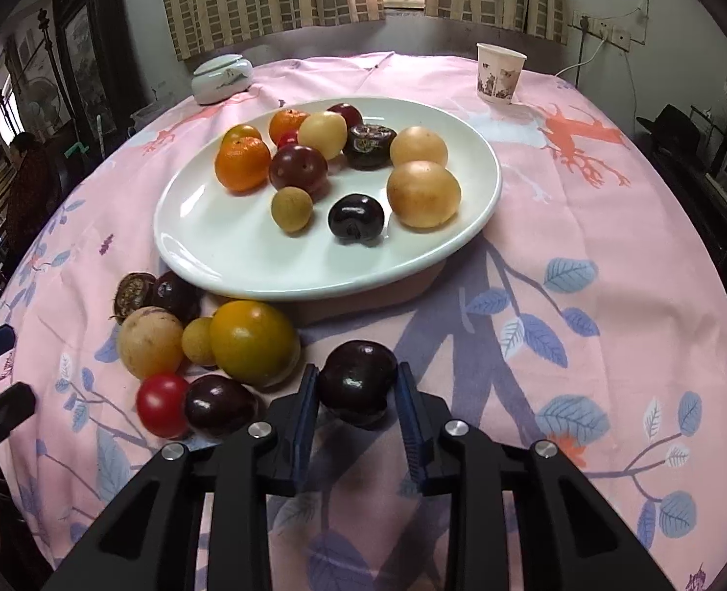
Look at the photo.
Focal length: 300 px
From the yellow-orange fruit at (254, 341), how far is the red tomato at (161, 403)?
5.6 cm.

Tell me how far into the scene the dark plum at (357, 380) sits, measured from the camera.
10.4 cm.

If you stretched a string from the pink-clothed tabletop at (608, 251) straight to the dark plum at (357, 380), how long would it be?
18.9 cm.

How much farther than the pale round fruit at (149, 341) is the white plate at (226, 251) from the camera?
6.3 cm.

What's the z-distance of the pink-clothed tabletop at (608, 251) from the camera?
15.5 cm.

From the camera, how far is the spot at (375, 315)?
15.2 cm.

